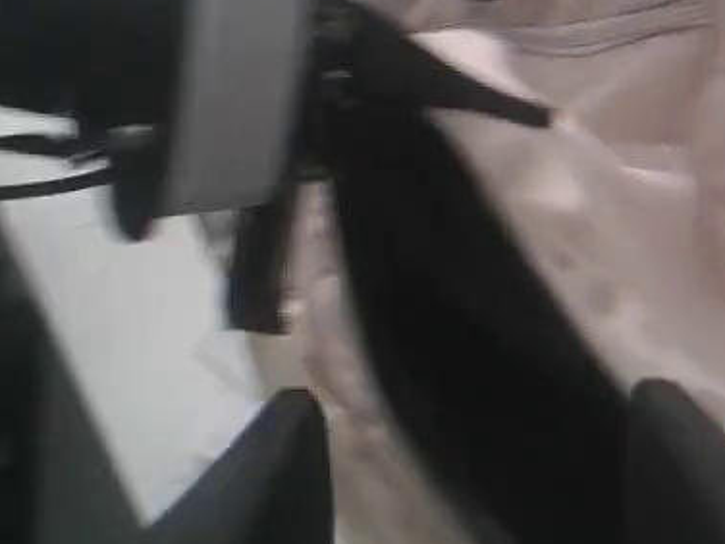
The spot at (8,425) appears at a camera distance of 53 cm.
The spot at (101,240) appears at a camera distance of 57 cm.
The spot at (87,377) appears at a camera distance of 53 cm.
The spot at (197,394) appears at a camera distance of 51 cm.
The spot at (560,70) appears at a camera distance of 49 cm.
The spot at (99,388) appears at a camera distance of 52 cm.
